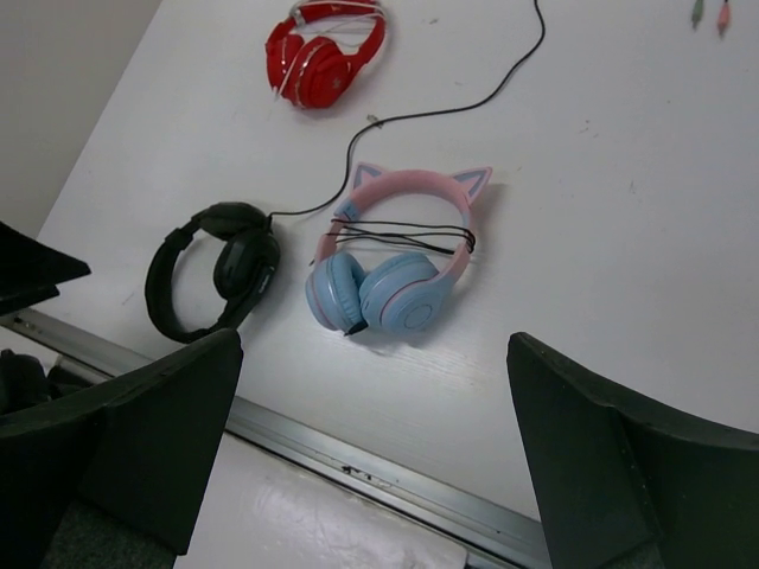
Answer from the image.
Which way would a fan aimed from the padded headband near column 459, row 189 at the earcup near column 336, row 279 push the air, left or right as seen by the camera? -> left
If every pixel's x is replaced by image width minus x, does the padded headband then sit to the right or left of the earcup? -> left
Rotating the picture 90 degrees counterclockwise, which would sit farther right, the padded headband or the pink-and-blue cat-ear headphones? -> the pink-and-blue cat-ear headphones
